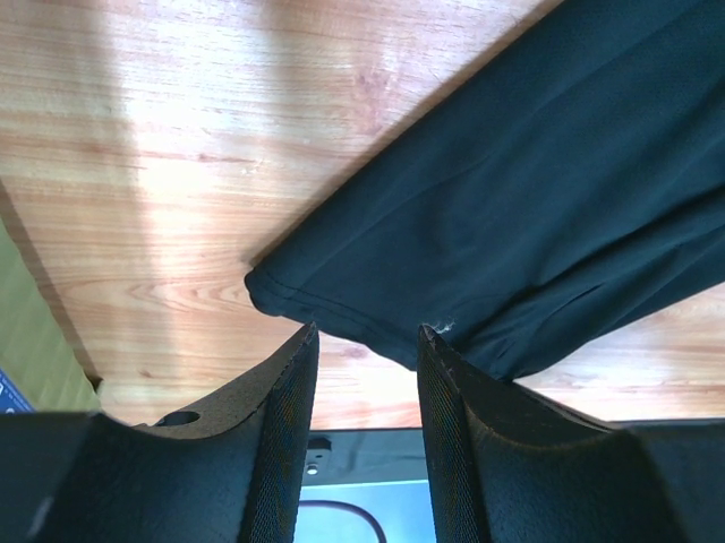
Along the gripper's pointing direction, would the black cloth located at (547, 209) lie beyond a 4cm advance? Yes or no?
yes
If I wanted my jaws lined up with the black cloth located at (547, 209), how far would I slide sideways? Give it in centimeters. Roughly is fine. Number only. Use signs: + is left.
-8
